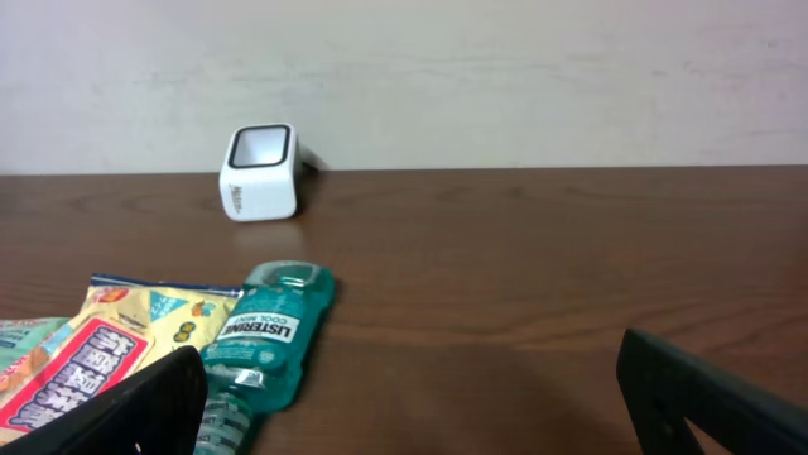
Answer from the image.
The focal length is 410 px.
1. How far do I need to slide sideways to line up with the snack bag at (135, 322), in m?
Left: 0.198m
2. remaining end effector advance to the snack bag at (135, 322), in m?
0.172m
